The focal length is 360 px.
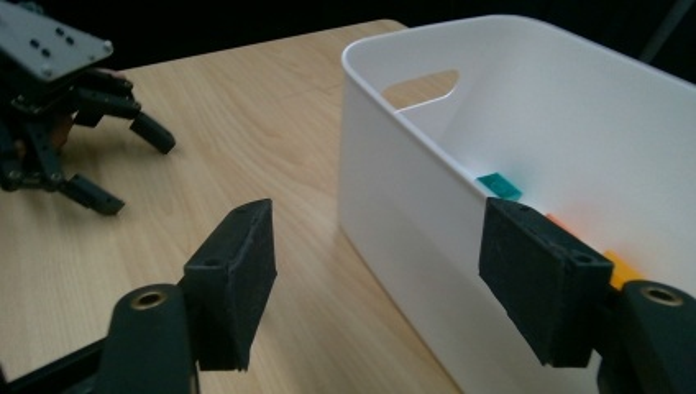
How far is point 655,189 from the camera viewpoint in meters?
0.24

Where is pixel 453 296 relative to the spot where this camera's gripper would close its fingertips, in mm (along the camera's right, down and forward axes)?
(45, 41, 68)

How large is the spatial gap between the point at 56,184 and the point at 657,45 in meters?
2.29

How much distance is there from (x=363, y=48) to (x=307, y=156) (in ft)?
0.54

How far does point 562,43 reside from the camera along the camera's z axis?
0.26 m

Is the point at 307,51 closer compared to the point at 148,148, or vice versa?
the point at 148,148

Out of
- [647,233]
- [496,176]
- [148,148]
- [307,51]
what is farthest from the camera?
[307,51]

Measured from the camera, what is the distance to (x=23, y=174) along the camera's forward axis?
9.69 inches

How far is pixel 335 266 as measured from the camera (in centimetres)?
27.8

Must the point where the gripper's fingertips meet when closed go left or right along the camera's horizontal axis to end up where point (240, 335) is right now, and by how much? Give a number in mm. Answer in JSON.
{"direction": "left", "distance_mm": 30}

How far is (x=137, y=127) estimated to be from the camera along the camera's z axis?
1.082 ft

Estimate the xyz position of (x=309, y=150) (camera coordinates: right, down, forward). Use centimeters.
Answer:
(-3.9, -5.0, 37.2)

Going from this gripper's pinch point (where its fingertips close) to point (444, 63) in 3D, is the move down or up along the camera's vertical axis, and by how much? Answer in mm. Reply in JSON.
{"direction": "up", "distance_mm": 110}

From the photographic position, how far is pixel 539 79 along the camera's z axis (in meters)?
0.28

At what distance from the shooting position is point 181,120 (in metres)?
0.39

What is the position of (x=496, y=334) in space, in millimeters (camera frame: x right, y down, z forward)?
(68, 62, 161)

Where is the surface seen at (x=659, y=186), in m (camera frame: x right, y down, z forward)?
(0.209, -0.008, 0.236)

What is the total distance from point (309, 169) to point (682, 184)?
28.1cm

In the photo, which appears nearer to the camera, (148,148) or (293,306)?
(293,306)

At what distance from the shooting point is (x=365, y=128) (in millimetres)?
193

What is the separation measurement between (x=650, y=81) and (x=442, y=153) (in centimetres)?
17.9

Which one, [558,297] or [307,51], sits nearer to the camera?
[558,297]

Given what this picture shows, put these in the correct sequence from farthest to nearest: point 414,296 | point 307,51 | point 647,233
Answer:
point 307,51 > point 647,233 > point 414,296

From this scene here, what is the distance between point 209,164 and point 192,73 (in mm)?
184

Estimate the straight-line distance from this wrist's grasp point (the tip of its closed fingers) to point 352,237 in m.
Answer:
0.17

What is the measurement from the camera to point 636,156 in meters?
0.24

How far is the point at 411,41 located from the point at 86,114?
28.8 cm
